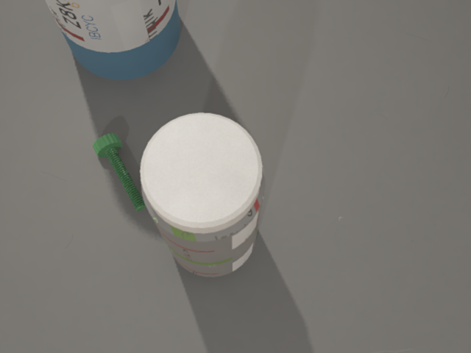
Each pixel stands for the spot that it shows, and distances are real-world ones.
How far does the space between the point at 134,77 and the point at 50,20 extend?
0.086 meters

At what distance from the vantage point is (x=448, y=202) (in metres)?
0.396

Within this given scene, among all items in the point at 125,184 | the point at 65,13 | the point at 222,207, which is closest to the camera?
the point at 222,207

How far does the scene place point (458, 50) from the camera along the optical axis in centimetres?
43.5

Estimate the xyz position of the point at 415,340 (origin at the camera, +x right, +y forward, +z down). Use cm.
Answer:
(11.8, 36.6, 10.7)

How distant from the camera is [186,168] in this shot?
255 millimetres

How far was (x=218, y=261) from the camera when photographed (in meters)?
0.319

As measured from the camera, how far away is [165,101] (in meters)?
0.421

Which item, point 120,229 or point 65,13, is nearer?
point 65,13

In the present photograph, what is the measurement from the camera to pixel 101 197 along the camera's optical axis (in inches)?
15.61

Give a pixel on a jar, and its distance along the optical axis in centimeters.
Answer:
[204, 191], 25.1 centimeters

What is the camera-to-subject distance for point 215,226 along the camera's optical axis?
0.815 ft

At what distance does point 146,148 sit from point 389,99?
23.1 centimetres

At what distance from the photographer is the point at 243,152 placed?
0.257 m

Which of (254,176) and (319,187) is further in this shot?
(319,187)

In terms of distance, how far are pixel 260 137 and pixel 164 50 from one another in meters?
0.097

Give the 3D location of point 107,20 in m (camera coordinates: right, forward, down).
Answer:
(-0.081, 0.353, -0.098)
